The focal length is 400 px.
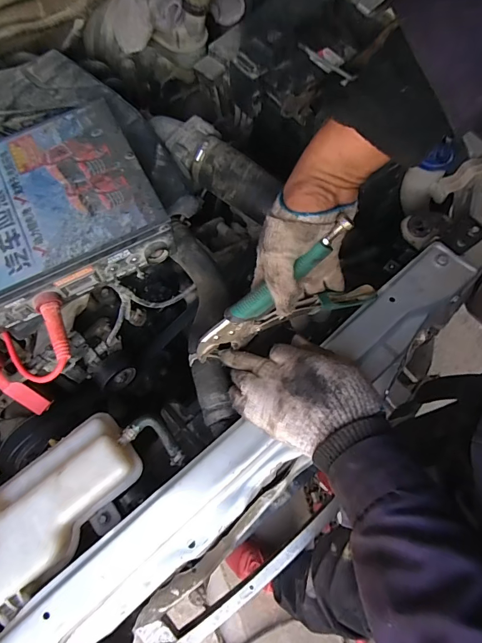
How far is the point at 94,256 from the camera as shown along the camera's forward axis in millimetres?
441

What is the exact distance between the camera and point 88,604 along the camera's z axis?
0.37 metres

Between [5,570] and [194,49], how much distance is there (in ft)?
2.78

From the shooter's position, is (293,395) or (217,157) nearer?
(293,395)

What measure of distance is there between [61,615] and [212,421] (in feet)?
0.78

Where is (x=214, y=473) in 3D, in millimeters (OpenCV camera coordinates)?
(-29, 160, 415)

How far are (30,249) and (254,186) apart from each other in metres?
0.32

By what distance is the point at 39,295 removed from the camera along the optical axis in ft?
1.46

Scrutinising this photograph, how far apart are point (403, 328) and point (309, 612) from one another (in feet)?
2.15

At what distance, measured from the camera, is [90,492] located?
1.354 ft

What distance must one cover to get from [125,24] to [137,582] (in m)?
0.84

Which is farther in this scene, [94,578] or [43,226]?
[43,226]

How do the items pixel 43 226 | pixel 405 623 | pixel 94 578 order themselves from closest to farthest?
pixel 405 623 → pixel 94 578 → pixel 43 226

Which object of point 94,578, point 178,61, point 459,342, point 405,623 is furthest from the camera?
point 459,342

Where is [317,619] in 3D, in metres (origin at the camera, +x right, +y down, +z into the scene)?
(0.147, 0.592, 0.795)

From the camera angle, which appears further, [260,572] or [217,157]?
[260,572]

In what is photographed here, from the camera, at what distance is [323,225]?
0.36m

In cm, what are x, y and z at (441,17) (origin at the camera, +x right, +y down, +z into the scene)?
(12.9, -19.9, 27.6)

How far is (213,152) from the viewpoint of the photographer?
1.961ft

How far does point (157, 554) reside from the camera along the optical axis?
0.40 m

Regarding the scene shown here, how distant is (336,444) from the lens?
373 millimetres

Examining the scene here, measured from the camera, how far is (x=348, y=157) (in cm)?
34.8

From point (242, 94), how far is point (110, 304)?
0.42m
